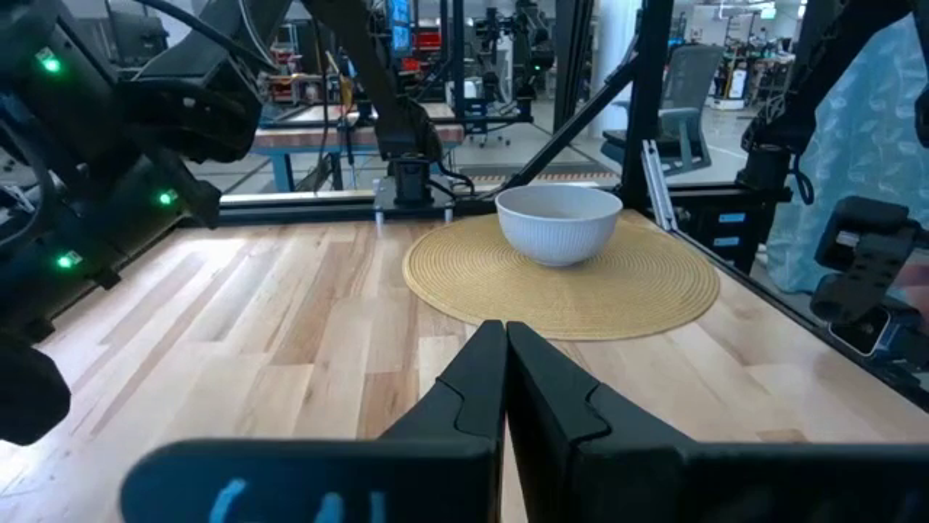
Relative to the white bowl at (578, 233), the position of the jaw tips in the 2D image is lower.
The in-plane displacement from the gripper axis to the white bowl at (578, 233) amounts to 11cm right and 9cm down.
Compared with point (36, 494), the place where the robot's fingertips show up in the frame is higher.
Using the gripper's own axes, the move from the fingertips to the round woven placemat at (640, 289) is 18cm right, 15cm down and 38cm forward.
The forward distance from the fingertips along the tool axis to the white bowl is 41cm.
